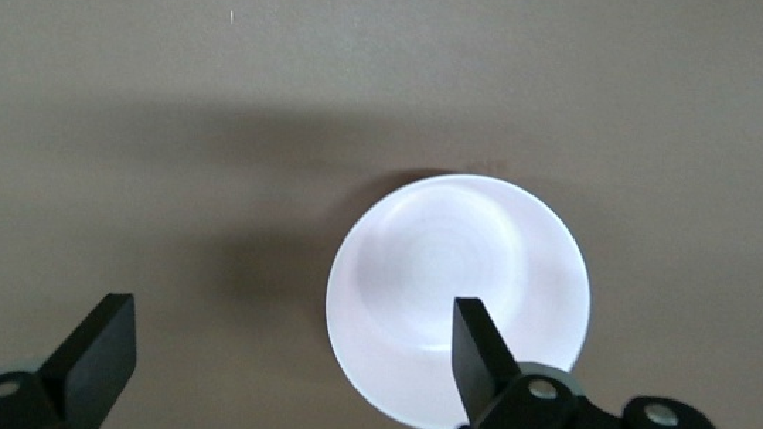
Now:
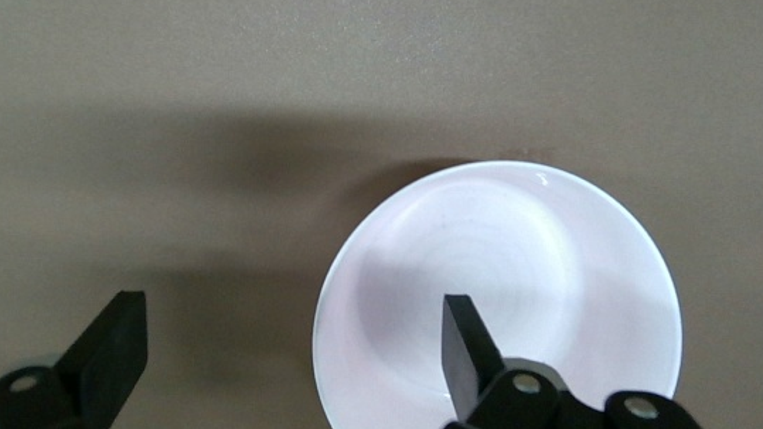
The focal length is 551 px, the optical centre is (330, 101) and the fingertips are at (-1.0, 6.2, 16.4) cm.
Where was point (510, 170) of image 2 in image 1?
[472, 179]
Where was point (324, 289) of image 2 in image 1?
[334, 267]
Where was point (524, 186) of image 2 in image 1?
[485, 191]
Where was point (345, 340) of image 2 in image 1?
[348, 305]
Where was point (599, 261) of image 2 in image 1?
[537, 252]
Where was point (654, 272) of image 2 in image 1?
[571, 263]
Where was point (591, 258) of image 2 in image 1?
[532, 249]
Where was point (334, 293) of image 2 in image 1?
[340, 269]
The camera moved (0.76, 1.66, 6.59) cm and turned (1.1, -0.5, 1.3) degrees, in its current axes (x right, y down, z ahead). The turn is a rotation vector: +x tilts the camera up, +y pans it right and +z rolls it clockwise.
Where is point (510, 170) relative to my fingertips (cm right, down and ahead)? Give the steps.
Match in image 1: (472, 179)
Lens distortion: small
Without the rotation = (472, 179) rotated by (-1.1, 0.5, -1.3) degrees = (479, 187)
Parallax in x = 479 − 510 = -31 px
Pixels from centre = 479 − 330 = 149 px
Depth = (focal length × move right − pixels from centre × move ahead) / parallax = (551 × 0.76 − 149 × 6.59) / (-31) = (418.76 − 981.91) / (-31) = -563.15 / (-31) = 18.2 cm
Right of the camera = (x − centre x) × depth / focal length = (510 − 330) × 18.2 / 551 = 5.9 cm
Down from the camera = (y − centre y) × depth / focal length = (170 − 101) × 18.2 / 551 = 2.3 cm
From the fingertips = (right, down, depth) − fingertips = (5.9, 2.3, 18.2) − (-1.0, 6.2, 16.4) = (6.9, -3.9, 1.8) cm
If I closed now, would that point be between the fingertips? no
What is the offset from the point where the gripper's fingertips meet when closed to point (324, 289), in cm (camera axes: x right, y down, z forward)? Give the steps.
Match in image 1: (334, 267)
Lens distortion: small
Without the rotation = (334, 267) rotated by (-1.1, 0.5, -1.3) degrees = (343, 278)
Parallax in x = 343 − 324 = 19 px
Pixels from centre = 343 − 330 = 13 px
Depth = (focal length × move right − pixels from centre × move ahead) / parallax = (551 × 0.76 − 13 × 6.59) / 19 = (418.76 − 85.67) / 19 = 333.09 / 19 = 17.5 cm
Right of the camera = (x − centre x) × depth / focal length = (324 − 330) × 17.5 / 551 = -0.2 cm
Down from the camera = (y − centre y) × depth / focal length = (289 − 101) × 17.5 / 551 = 6.0 cm
From the fingertips = (right, down, depth) − fingertips = (-0.2, 6.0, 17.5) − (-1.0, 6.2, 16.4) = (0.8, -0.2, 1.1) cm
If I closed now, would that point be between the fingertips? maybe
